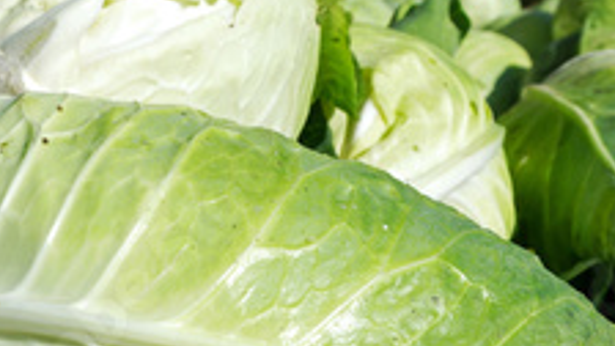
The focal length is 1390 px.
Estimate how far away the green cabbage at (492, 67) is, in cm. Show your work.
Edge pixels: (468, 32), (517, 99)
Actual size ≈ 16.1 cm
Apparent size = sqrt((517 - 468)^2 + (99 - 32)^2) = 83 px
Depth = focal length * actual size / apparent size = 1390 * 16.1 / 83 = 269.6 cm
